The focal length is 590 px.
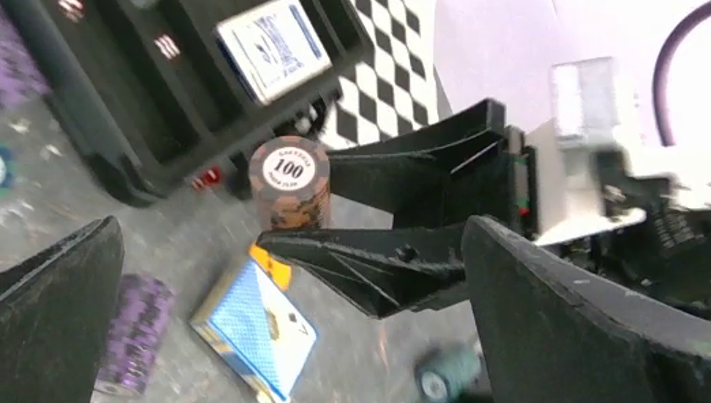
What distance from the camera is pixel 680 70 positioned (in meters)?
0.71

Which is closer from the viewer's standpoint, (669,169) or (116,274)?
(116,274)

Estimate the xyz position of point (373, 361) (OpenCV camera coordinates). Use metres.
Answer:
(0.015, 0.151, 0.577)

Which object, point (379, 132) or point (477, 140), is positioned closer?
point (477, 140)

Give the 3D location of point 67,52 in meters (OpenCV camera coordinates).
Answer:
(-0.173, -0.089, 0.332)

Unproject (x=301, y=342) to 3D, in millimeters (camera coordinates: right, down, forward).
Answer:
(-43, 108, 463)

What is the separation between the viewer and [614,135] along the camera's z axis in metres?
0.22

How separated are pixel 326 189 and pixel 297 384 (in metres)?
0.26

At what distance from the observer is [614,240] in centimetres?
30.6

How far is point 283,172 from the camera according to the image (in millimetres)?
287

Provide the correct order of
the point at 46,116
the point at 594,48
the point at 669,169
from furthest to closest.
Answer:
the point at 594,48, the point at 46,116, the point at 669,169

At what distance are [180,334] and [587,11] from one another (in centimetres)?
62.4

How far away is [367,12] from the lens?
2.381 feet

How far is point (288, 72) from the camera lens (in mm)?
467

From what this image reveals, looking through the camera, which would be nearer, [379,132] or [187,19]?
[187,19]

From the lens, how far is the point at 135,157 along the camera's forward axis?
350mm

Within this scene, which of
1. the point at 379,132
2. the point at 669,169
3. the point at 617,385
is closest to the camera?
the point at 617,385

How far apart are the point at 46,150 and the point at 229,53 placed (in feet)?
0.49

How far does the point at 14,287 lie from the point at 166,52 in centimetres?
33.5

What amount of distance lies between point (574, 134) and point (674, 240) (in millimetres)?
89

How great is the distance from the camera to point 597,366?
3.50 inches

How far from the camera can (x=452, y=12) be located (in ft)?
2.75

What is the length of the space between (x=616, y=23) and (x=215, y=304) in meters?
0.60
